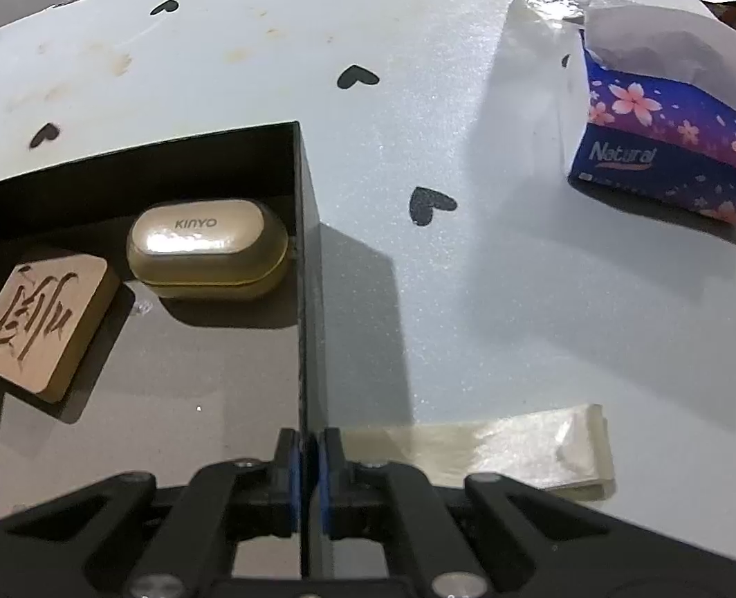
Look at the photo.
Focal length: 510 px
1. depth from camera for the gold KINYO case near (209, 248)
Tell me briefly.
Roughly 203 millimetres from the viewpoint.
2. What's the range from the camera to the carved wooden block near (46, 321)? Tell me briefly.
Roughly 210 millimetres.
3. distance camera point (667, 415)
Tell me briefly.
The depth is 198 millimetres.
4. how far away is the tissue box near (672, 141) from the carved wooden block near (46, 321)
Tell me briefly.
I'd say 312 millimetres.
